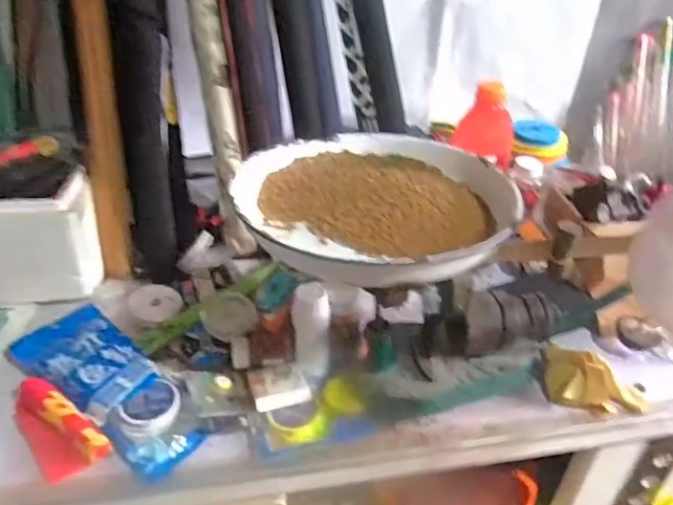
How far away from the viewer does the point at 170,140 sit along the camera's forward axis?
768 millimetres

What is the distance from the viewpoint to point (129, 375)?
0.620m

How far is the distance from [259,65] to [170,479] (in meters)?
0.526

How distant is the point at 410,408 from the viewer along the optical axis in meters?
0.588

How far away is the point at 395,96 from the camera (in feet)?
2.798

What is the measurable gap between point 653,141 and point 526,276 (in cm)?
60.2

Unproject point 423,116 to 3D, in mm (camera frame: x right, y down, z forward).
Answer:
(175, -271, 1095)

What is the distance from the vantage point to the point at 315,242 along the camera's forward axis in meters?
0.491

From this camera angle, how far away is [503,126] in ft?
2.499

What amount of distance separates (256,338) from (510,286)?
383mm

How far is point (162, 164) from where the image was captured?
75.9 centimetres

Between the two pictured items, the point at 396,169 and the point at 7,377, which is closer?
the point at 396,169

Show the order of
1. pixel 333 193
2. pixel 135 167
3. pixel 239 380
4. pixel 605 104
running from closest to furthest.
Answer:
pixel 333 193 < pixel 239 380 < pixel 135 167 < pixel 605 104

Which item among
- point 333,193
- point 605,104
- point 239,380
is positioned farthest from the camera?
point 605,104

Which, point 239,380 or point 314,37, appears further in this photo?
point 314,37

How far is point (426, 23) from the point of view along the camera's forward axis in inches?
40.14

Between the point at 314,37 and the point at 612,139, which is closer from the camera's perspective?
the point at 314,37

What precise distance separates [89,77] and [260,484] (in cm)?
52.6

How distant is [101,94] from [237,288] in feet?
0.973

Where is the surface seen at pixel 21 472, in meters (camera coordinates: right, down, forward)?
(-0.328, 0.230, 0.608)

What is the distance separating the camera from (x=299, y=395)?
24.29 inches

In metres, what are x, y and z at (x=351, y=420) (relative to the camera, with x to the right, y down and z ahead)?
(0.017, 0.181, 0.599)

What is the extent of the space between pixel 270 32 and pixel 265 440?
53.7 cm
